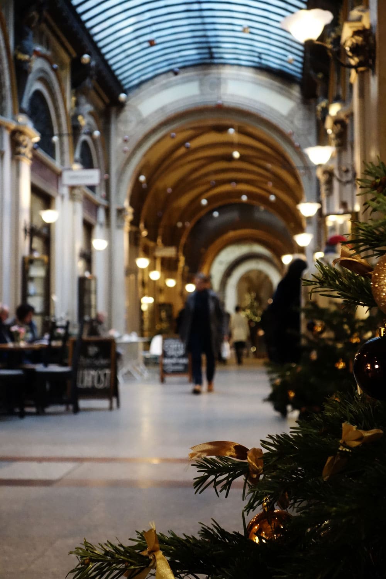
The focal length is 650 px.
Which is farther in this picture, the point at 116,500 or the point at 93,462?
the point at 93,462

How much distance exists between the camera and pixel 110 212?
61.0 ft

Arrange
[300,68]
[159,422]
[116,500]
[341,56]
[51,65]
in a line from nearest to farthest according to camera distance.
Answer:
1. [116,500]
2. [159,422]
3. [341,56]
4. [51,65]
5. [300,68]

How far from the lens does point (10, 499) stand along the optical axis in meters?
3.24

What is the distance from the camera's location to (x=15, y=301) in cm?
1170

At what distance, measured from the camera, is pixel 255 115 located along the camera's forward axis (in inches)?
717

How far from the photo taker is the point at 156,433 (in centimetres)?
568

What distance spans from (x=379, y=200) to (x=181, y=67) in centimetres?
1853

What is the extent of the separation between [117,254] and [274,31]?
23.6 ft

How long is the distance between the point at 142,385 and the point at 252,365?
312 inches

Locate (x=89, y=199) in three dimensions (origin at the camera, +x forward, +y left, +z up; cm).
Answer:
(1719, 273, 236)

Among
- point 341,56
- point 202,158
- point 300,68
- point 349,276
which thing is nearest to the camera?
point 349,276

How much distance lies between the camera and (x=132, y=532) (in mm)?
2617

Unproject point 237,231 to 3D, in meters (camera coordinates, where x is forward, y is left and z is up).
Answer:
(38.19, -2.58, 3.40)

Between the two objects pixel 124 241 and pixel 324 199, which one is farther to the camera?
pixel 124 241

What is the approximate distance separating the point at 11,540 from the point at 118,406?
5510 millimetres

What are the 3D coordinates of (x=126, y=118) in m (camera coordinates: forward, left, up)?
(18.61, 1.89, 4.88)

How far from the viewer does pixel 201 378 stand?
10.1 metres

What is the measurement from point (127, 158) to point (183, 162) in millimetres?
6839

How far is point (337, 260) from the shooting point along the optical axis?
1.12m

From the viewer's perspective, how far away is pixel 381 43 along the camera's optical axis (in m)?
5.55

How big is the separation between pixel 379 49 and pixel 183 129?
48.4 ft

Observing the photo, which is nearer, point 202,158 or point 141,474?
point 141,474
